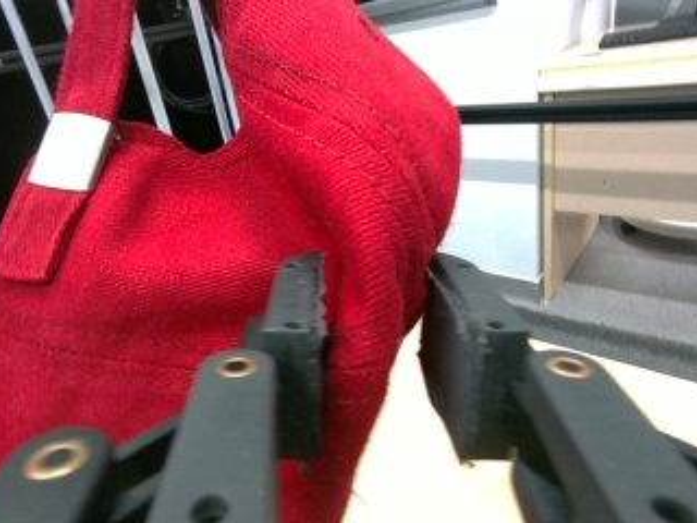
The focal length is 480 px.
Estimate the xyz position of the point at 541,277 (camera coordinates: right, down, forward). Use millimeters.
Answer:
(594, 51, 1480)

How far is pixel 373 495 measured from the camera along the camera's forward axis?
1.296 ft

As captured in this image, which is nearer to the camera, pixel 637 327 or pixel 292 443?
pixel 292 443

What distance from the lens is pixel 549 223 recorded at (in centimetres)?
140.9

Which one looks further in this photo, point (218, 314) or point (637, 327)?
point (637, 327)

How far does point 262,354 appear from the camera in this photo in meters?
0.072

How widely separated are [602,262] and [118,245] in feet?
5.883

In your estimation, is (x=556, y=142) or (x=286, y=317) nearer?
(x=286, y=317)

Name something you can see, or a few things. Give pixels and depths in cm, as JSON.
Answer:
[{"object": "red cloth", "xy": [367, 273], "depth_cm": 8.5}]

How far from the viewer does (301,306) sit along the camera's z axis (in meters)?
0.081

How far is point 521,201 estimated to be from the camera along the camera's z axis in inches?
55.23

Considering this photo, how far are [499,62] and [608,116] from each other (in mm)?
491

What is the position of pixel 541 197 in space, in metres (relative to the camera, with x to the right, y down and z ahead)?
(0.550, -0.183, 1.368)

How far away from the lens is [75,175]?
4.82 inches

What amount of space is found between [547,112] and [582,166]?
0.391m

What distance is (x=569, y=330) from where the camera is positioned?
54.47 inches

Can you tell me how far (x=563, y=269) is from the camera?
1.576m

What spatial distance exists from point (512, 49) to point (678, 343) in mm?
893
